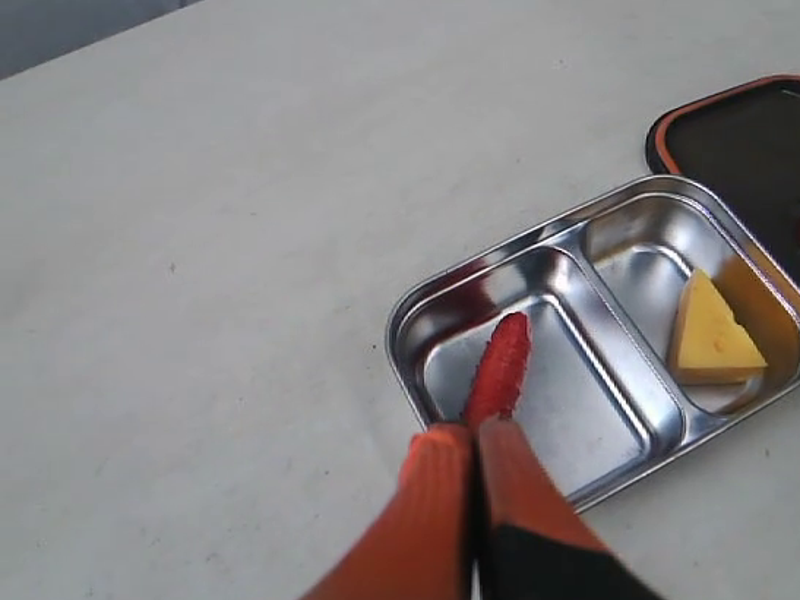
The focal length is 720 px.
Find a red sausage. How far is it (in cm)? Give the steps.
Pixel: (502, 368)
Endpoints: (478, 365), (523, 380)
Size in pixels = √((523 - 478)² + (380 - 365)²) = 47 px
Actual size ≈ 2.8 cm
Depth = focal length × actual size / size in pixels = 720 × 2.8 / 47 = 42.9 cm
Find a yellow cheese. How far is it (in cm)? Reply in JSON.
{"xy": [712, 351], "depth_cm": 41.6}
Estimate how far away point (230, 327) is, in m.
0.469
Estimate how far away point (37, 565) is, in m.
0.402
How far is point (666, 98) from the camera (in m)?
0.551
